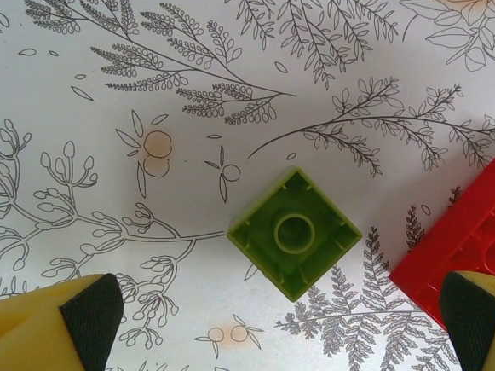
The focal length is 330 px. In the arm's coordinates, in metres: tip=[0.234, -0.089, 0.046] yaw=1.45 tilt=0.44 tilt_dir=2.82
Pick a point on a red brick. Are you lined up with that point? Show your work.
Red brick: at (492, 234)
Going straight down, the gripper lands at: (275, 270)
Offset right in the image: about 0.075 m
Offset up in the image: about 0.009 m
Image right, in the arm's axes = (cos(yaw), sin(yaw)) = (cos(1.45), sin(1.45)) = (0.121, 0.993)
Image up, in the arm's axes = (-sin(yaw), cos(yaw)) = (-0.993, 0.121)
Move = offset right * image right + offset up * image up = 0.075 * (0.121, 0.993) + 0.009 * (-0.993, 0.121) = (0.000, 0.076) m
Target = tip + move = (0.234, -0.089) + (0.000, 0.076) = (0.234, -0.013) m
Distance to move = sqrt(0.000^2 + 0.076^2) = 0.076 m
Lined up (within 0.02 m)? 0.076 >= 0.02, so no
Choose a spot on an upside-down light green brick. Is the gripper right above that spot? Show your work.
Upside-down light green brick: at (294, 233)
Going straight down, the gripper lands at: (275, 270)
Offset right in the image: about 0.008 m
Offset up in the image: about 0.009 m
Image right, in the arm's axes = (cos(yaw), sin(yaw)) = (cos(1.45), sin(1.45)) = (0.121, 0.993)
Image up, in the arm's axes = (-sin(yaw), cos(yaw)) = (-0.993, 0.121)
Move = offset right * image right + offset up * image up = 0.008 * (0.121, 0.993) + 0.009 * (-0.993, 0.121) = (-0.008, 0.009) m
Target = tip + move = (0.234, -0.089) + (-0.008, 0.009) = (0.226, -0.080) m
Distance to move = sqrt((-0.008)^2 + 0.009^2) = 0.012 m
Lined up (within 0.02 m)? 0.012 < 0.02, so yes
